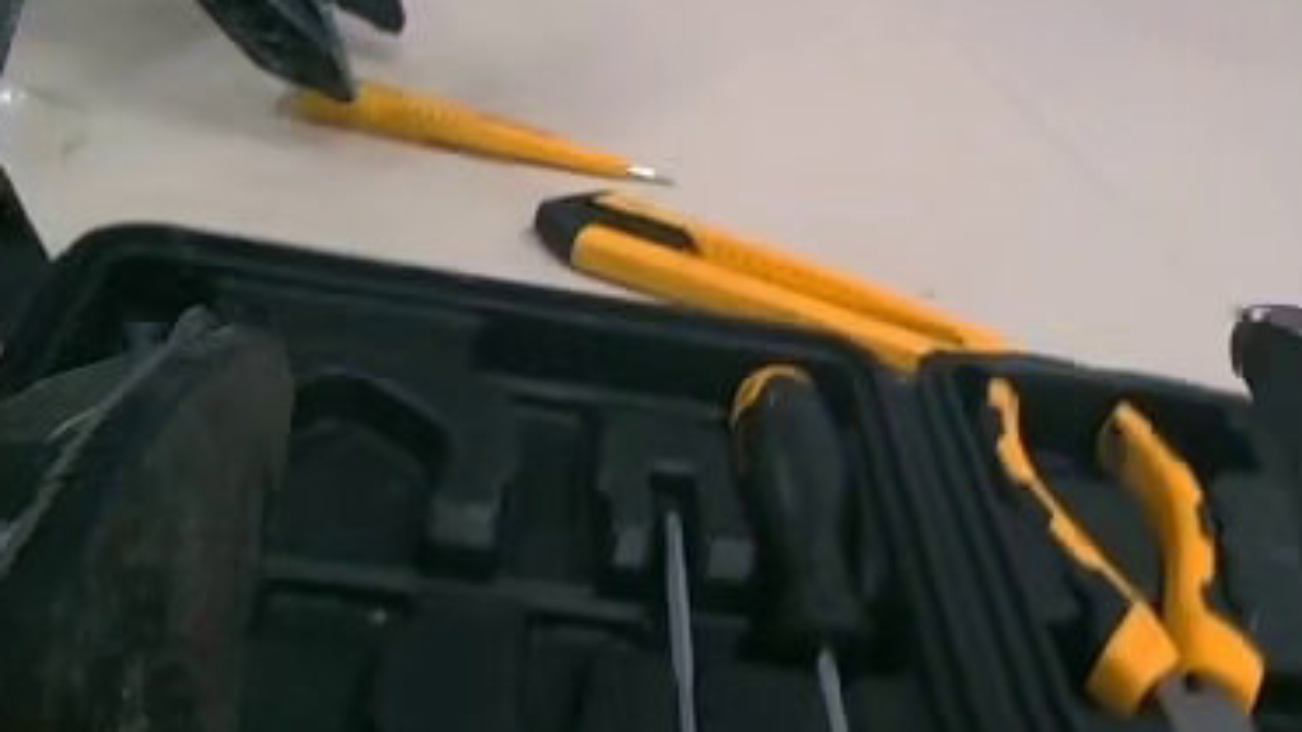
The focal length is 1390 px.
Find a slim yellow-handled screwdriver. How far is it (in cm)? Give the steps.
Location: (390, 113)
Opposite edges: (300, 94), (646, 165)
Size in pixels = √((646 - 300)² + (165 - 94)²) = 353 px
True size ≈ 11.6 cm
Distance from the camera = focal length · true size / size in pixels = 1390 · 11.6 / 353 = 45.7 cm
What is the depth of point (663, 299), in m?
0.407
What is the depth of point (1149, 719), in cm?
26.7
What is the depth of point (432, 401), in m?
0.302
